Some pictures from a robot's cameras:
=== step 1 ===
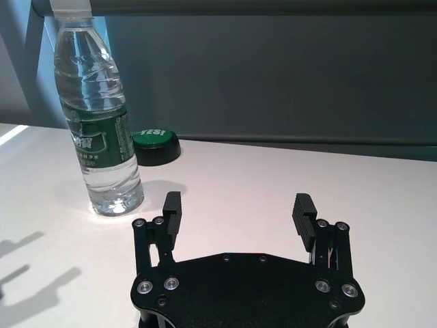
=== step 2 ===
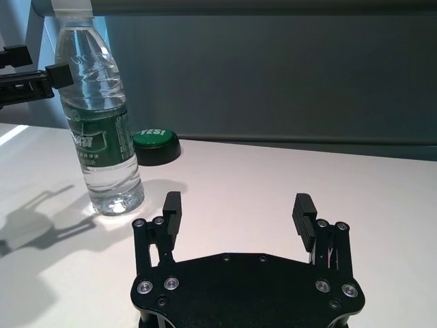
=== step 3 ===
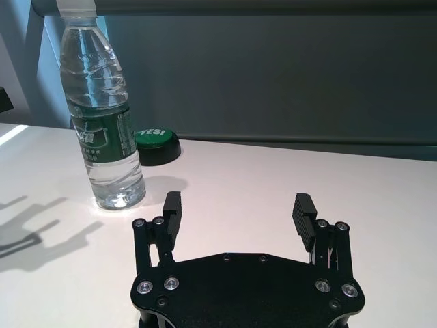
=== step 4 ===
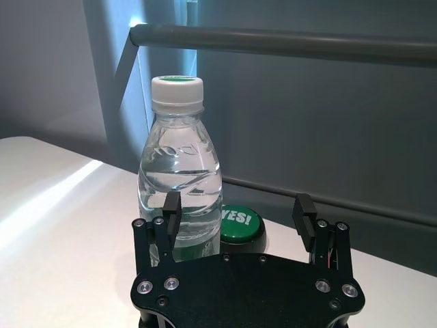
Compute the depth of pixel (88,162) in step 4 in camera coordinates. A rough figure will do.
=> 0.52 meters
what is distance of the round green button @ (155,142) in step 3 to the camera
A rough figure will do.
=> 0.41 meters
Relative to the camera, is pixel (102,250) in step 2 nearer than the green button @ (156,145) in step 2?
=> yes
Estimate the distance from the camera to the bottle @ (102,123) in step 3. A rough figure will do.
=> 0.27 meters
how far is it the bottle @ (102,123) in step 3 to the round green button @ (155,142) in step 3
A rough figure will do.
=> 0.15 meters
